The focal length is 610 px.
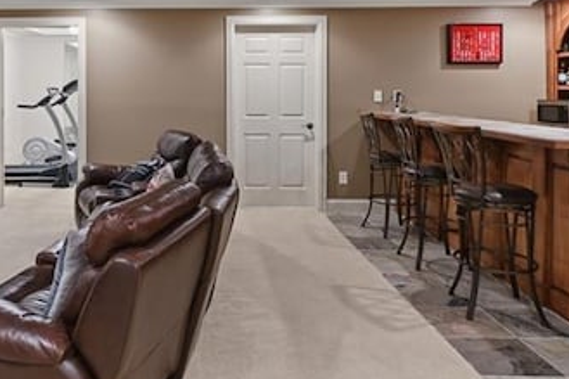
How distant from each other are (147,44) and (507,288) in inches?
170

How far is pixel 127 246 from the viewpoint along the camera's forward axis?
1857mm

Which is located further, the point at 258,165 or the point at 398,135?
the point at 258,165

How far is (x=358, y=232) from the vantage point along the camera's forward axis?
5924 mm

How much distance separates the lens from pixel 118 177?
511 cm

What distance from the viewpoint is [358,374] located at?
2.98 metres

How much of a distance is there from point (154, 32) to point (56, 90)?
2915 mm

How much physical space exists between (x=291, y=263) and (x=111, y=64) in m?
3.27

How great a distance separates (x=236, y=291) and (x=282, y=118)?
3.23 m

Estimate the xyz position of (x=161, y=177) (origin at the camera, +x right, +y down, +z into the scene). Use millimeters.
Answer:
(-894, -88, 4321)

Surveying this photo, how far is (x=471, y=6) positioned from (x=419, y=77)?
3.09 feet

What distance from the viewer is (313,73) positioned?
22.5 feet

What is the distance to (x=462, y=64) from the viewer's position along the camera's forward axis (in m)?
6.94

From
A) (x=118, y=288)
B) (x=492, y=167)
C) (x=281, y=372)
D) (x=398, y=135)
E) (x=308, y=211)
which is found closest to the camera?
(x=118, y=288)

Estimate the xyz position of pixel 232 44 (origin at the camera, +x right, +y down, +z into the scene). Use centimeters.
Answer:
(-58, -163, 666)

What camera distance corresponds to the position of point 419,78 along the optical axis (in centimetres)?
692

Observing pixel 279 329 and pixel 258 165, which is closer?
pixel 279 329

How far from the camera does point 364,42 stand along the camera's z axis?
22.4 ft

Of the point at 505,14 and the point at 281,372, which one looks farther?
the point at 505,14

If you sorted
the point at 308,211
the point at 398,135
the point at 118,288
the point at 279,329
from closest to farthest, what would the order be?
the point at 118,288 < the point at 279,329 < the point at 398,135 < the point at 308,211

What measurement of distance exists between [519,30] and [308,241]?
352cm

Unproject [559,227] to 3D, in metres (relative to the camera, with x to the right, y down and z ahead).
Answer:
(1.57, 0.20, 3.86)

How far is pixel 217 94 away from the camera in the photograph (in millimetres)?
6742
